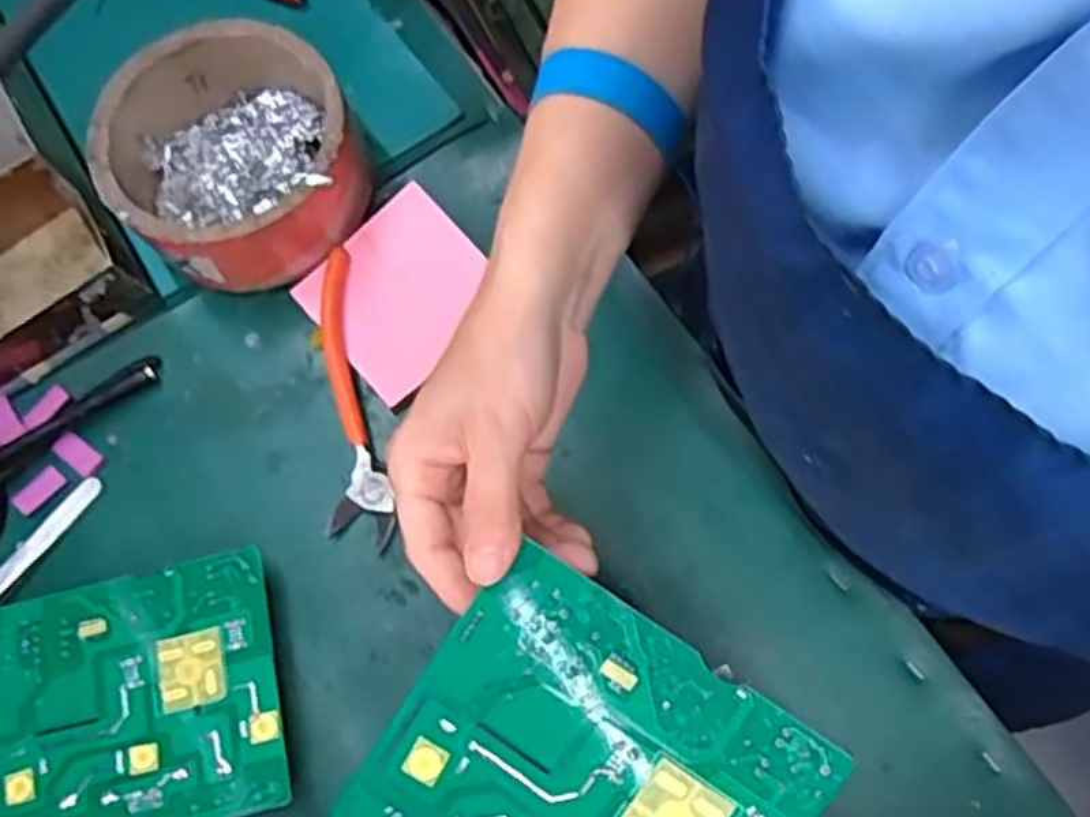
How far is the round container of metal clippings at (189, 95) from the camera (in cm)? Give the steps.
Opposite edges: (85, 155), (366, 155)
Real size ≈ 14.1 cm
Size in the image = 366 − 85 = 281 px
Focal length ≈ 920 px
Distance = focal length × real size / size in the image = 920 × 14.1 / 281 = 46.2 cm
